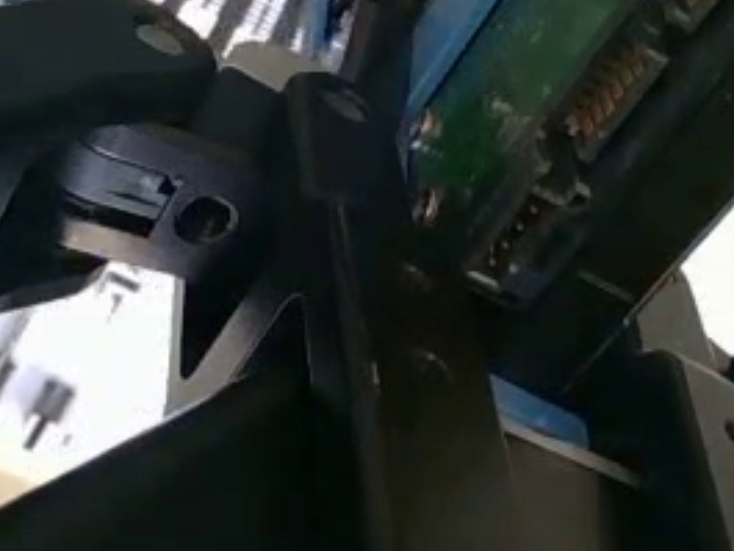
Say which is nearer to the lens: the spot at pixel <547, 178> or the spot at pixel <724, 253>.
spot at pixel <547, 178>
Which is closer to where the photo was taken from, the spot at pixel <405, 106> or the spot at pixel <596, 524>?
spot at pixel <596, 524>
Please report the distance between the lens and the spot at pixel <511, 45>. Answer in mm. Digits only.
115
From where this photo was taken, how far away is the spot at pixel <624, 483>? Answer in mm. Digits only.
100
